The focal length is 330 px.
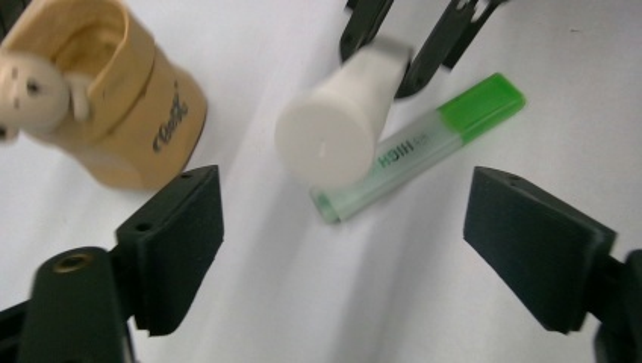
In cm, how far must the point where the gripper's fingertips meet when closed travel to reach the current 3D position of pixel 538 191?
5.5

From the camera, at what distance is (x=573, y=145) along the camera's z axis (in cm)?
16.9

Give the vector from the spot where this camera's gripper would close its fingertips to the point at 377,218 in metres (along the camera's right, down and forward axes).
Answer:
(0.021, 0.012, 0.064)

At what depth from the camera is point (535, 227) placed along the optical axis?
7.7 centimetres

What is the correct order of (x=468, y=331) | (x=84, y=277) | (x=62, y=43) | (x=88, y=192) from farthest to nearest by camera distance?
1. (x=88, y=192)
2. (x=62, y=43)
3. (x=468, y=331)
4. (x=84, y=277)

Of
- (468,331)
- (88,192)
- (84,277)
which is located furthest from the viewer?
(88,192)

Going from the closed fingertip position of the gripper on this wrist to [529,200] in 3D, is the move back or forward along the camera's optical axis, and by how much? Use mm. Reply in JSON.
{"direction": "back", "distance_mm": 35}

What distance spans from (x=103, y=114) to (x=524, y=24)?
23.5cm

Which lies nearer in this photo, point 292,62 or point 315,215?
point 315,215

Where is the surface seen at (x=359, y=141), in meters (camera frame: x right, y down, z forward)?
(0.012, -0.012, 0.101)

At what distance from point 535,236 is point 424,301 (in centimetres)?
9.5

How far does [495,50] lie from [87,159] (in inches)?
9.36

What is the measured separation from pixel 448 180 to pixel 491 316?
0.226 ft

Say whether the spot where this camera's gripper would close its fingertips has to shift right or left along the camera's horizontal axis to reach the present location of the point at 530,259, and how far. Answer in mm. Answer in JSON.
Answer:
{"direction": "right", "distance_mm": 41}

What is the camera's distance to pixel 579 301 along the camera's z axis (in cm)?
6.8

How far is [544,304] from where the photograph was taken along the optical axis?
2.99 inches

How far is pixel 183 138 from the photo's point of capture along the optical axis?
0.647ft

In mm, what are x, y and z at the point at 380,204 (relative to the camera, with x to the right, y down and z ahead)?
(32, 13, 180)

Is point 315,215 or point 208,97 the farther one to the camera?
point 208,97

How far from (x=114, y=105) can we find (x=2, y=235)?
0.16 metres

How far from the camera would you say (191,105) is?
199 mm

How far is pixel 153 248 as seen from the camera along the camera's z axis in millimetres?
67

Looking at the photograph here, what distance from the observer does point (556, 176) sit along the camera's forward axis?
6.55 inches

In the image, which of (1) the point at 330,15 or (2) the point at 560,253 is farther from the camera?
(1) the point at 330,15

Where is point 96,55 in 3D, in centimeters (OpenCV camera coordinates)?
(-13.1, -7.4, 19.0)

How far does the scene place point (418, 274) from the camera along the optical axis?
165 millimetres

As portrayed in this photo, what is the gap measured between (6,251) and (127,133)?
5.76 inches
